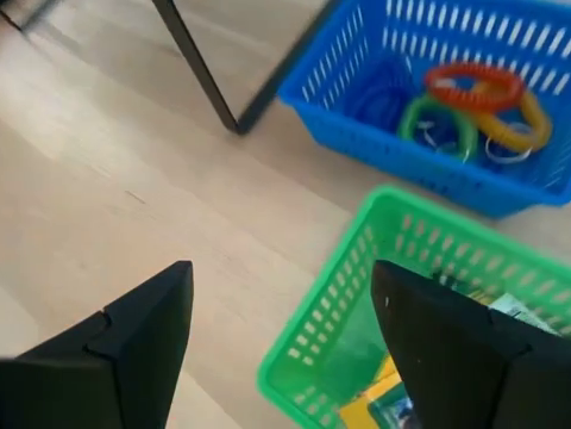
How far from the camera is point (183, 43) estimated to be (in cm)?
20.9

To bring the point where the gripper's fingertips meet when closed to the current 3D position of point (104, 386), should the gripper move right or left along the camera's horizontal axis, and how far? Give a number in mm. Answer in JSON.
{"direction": "left", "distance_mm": 27}

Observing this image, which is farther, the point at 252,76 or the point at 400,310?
the point at 252,76

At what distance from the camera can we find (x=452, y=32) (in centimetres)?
25.4

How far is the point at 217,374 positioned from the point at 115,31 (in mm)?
336

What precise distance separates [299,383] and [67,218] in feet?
0.717

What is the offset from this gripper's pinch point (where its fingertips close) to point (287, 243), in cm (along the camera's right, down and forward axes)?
(0.0, 0.1, 14.3)

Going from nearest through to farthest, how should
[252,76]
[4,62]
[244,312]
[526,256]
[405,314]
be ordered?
[405,314]
[526,256]
[244,312]
[252,76]
[4,62]

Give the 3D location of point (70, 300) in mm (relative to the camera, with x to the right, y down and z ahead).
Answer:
(-154, 62, 264)

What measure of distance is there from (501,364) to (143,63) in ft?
1.192

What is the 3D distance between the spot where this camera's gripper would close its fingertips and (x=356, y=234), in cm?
8.4

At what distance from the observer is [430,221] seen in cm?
18.9

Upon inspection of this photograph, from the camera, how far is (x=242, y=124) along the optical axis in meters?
0.290

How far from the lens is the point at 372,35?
0.278 m

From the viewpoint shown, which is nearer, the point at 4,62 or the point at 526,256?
the point at 526,256

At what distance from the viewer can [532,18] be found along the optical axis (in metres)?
0.227

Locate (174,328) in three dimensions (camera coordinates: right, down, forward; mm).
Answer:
(-25, 26, 85)

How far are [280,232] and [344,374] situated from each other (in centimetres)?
9.3

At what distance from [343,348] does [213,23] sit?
0.295 m

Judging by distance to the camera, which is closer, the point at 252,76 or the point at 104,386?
the point at 104,386

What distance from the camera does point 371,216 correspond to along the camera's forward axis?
19.4 cm

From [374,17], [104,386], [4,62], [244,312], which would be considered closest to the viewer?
[104,386]

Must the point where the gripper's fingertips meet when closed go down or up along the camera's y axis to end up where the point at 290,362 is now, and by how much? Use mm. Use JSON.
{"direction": "down", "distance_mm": 52}

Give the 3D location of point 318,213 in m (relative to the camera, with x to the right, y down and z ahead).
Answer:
(0.021, 0.000, 0.257)

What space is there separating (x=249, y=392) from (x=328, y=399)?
4.5 centimetres

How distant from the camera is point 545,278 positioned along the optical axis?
175mm

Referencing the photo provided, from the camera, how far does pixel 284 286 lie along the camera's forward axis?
0.242 meters
